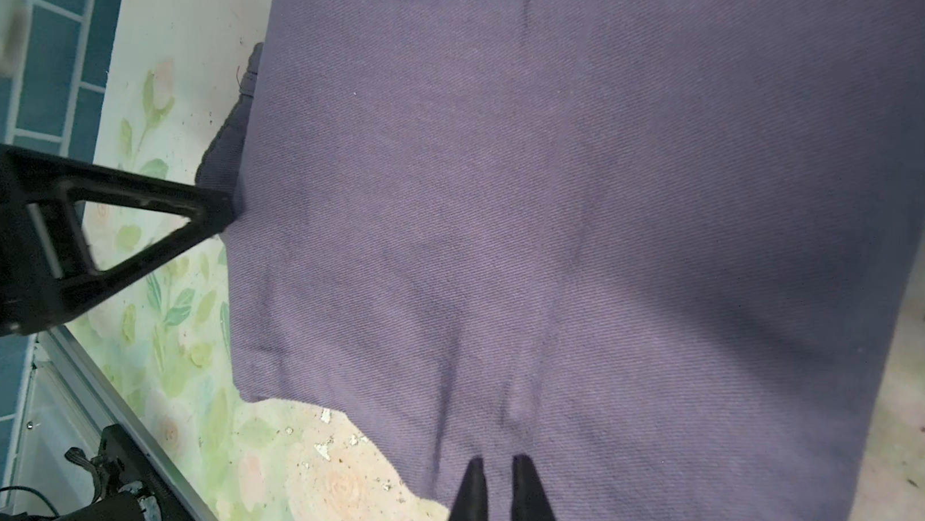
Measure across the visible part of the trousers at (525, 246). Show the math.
Real span ≈ 31.3 cm
Opposite edges: (225, 246), (917, 246)
Apparent span = 917 − 225 = 692 px
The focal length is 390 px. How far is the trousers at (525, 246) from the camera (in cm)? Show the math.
Distance from the camera = focal length × real span / apparent span = 390 × 31.3 / 692 = 17.6 cm
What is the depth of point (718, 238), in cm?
14.9
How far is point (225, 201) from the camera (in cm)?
20.6
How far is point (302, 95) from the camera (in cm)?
20.3
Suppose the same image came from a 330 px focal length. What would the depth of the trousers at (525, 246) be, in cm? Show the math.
Distance from the camera = focal length × real span / apparent span = 330 × 31.3 / 692 = 14.9 cm
